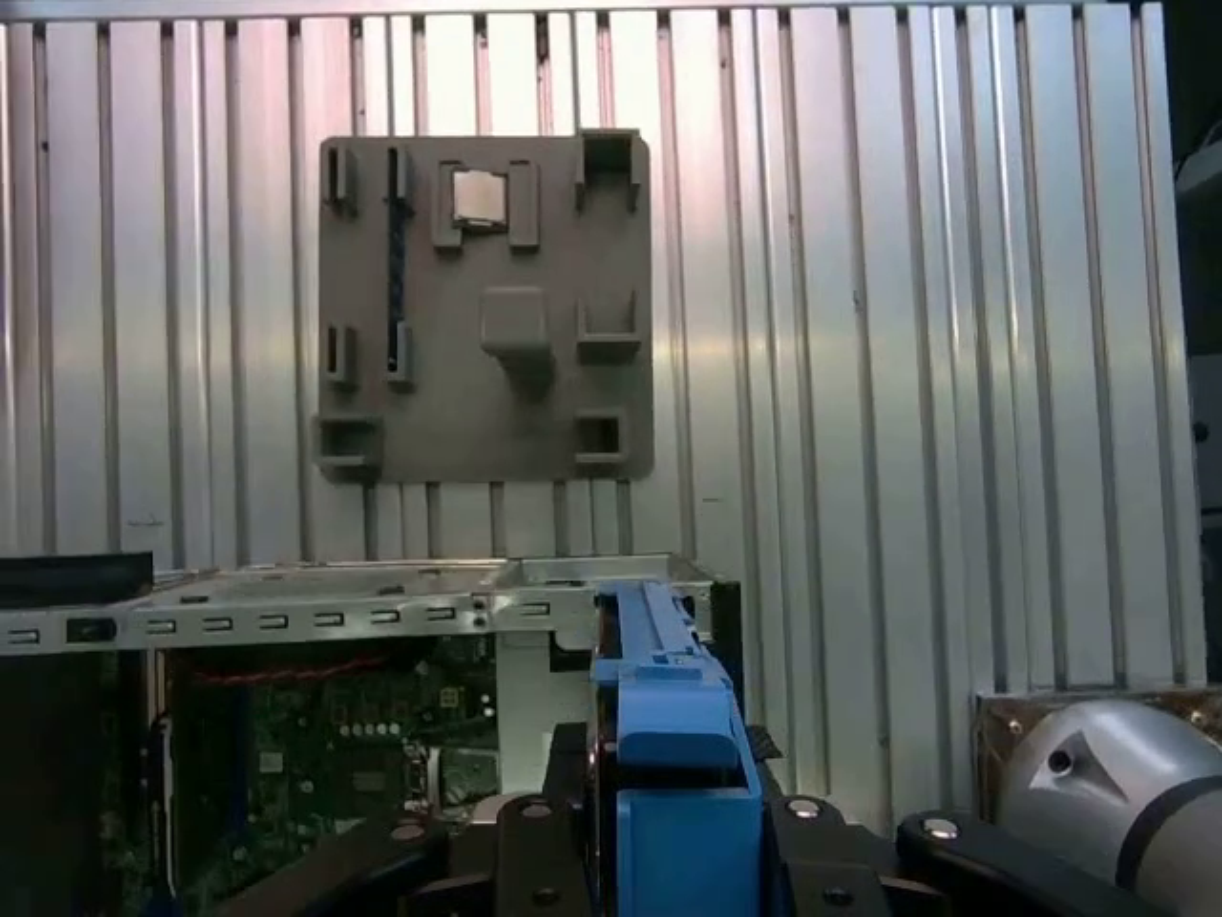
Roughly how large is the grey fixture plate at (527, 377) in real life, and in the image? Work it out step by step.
Actual span: about 21.7 cm
Edge pixels: (479, 138), (484, 480)
Span in pixels = sqrt((484 - 479)^2 + (480 - 138)^2) = 342 px
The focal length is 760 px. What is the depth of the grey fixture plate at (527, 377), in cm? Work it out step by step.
Depth = focal length * actual span / span in pixels = 760 * 21.7 / 342 = 48.2 cm
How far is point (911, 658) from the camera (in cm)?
48.1
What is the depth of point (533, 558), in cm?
47.3
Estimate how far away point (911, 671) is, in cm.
48.1
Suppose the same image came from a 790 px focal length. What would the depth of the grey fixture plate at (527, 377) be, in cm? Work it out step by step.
Depth = focal length * actual span / span in pixels = 790 * 21.7 / 342 = 50.1 cm
